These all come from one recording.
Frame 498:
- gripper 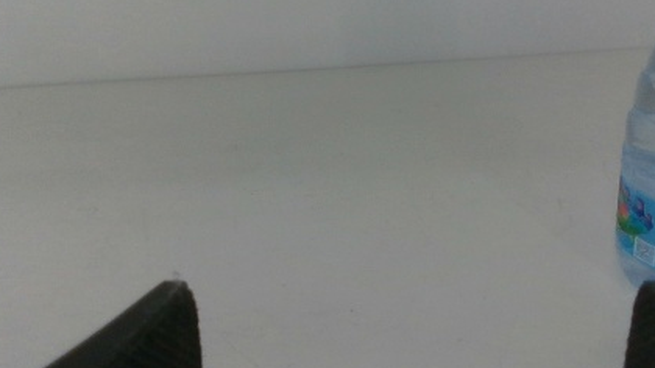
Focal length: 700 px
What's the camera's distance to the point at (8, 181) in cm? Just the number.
53.0

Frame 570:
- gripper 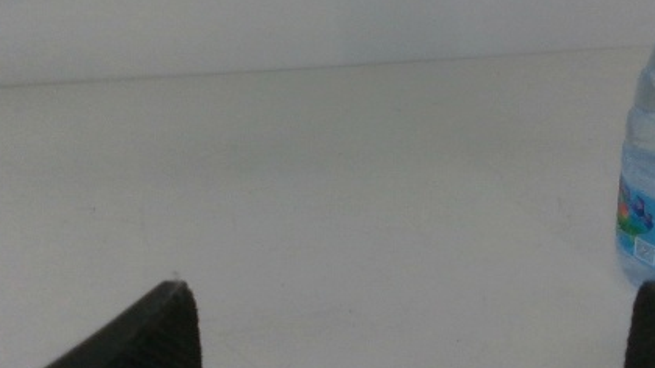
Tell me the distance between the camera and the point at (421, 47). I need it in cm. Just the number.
62.1

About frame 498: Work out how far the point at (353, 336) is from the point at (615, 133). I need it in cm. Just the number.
25.8

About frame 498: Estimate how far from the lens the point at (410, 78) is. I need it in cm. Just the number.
60.5

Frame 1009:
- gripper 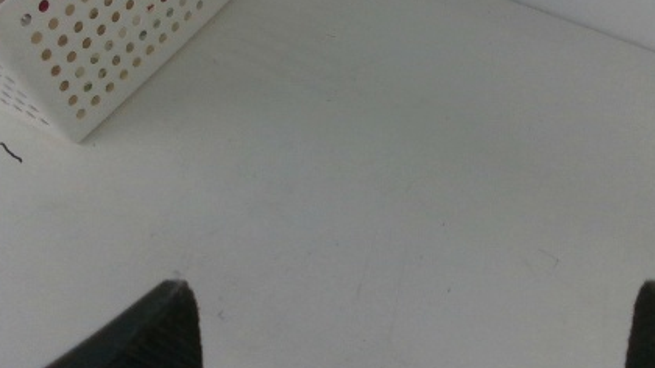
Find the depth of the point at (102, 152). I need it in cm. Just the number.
55.5

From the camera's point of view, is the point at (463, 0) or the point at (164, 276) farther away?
point at (463, 0)

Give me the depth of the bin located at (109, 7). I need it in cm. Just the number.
52.1

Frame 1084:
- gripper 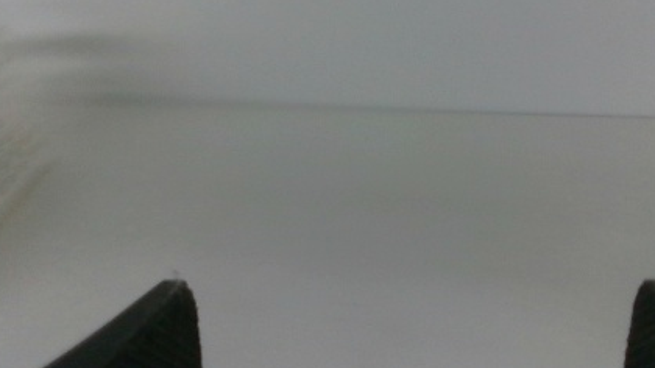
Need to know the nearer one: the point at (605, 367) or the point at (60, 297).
point at (605, 367)

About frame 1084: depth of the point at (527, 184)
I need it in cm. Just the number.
52.5

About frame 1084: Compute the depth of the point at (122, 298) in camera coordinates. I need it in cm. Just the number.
53.7

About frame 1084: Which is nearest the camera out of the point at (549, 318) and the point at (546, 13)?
point at (549, 318)

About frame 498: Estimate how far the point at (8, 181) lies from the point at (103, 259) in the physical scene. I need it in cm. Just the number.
14.8

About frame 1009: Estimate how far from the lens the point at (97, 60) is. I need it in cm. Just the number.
54.0

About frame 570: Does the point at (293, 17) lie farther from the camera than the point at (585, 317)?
Yes.

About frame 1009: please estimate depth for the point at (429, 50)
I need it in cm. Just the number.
58.5

